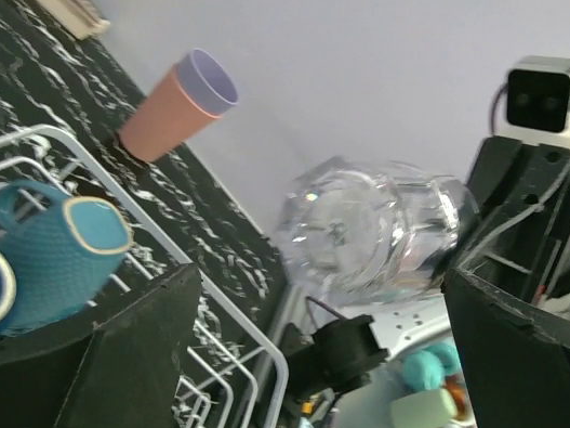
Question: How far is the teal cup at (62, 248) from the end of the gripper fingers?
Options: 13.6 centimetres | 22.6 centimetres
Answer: 22.6 centimetres

